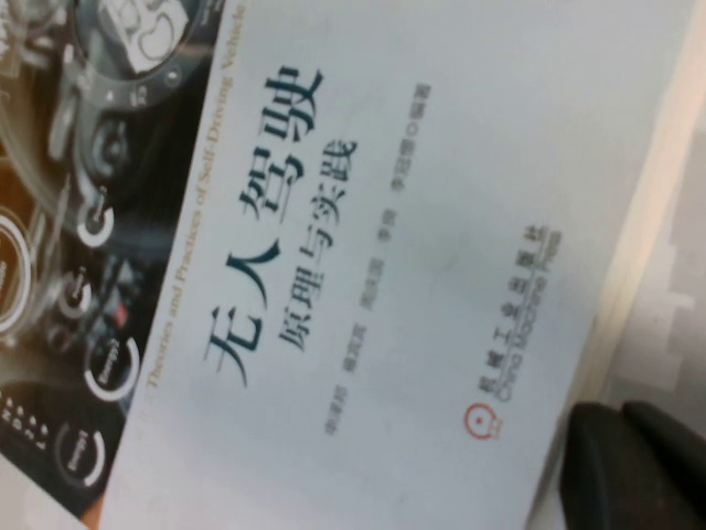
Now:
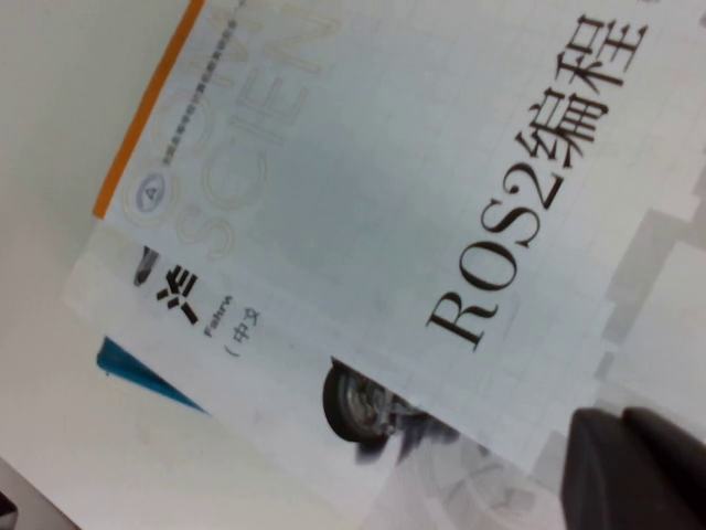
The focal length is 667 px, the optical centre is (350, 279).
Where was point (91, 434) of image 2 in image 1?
out of view
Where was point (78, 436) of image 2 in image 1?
out of view
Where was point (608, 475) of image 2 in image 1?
on the gripper
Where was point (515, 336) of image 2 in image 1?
out of view
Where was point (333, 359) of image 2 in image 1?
out of view
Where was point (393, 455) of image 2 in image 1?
out of view
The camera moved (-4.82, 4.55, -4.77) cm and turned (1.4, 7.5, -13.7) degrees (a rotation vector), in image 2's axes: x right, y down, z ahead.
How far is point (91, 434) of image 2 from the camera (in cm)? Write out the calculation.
Same point in image 1: out of view, so can't triangulate
Depth ≈ 35.7 cm
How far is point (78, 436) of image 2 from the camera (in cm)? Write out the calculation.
Same point in image 1: out of view, so can't triangulate
Depth ≈ 36.1 cm
